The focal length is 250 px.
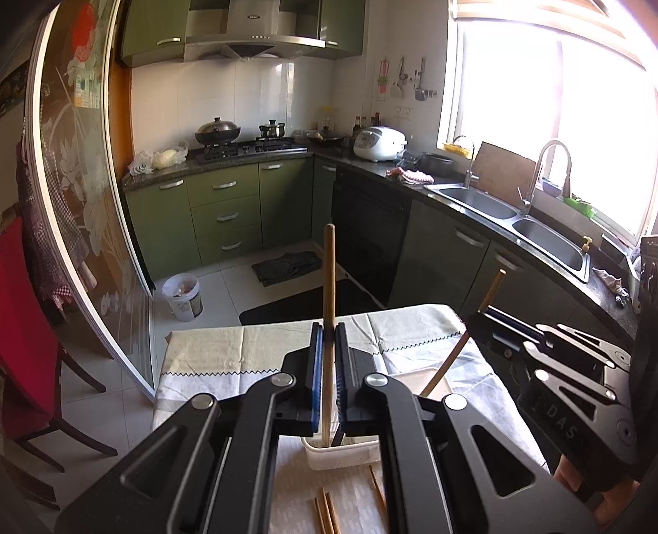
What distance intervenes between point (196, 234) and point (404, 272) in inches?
50.26

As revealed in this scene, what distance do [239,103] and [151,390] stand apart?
78.03 inches

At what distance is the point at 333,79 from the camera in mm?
1818

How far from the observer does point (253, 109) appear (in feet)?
5.466

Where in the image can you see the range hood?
[251, 28]

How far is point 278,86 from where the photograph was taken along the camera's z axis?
5.400ft

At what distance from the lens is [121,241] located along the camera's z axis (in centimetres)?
101.7

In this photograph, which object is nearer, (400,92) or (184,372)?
(184,372)

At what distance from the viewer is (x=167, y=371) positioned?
1.131 feet

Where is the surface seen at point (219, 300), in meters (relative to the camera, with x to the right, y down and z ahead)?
(-0.679, 0.193, 1.498)

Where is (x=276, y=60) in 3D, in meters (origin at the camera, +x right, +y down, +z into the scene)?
(-0.404, -1.688, 1.500)

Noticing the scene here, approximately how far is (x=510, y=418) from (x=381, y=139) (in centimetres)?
143.0

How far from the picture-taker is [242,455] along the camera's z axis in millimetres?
46

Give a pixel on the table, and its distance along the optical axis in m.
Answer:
(214, 361), 0.383 m

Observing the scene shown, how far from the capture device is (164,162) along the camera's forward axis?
1.264m

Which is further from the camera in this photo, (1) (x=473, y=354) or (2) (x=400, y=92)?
(2) (x=400, y=92)

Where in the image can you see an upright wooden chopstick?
(328,288)

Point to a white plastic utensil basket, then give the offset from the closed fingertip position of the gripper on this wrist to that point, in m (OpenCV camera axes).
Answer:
(341,454), offset (0.013, 0.123, 0.044)

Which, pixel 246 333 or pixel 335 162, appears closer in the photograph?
pixel 246 333

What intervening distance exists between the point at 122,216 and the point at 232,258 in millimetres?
850

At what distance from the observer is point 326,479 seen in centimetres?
24.3
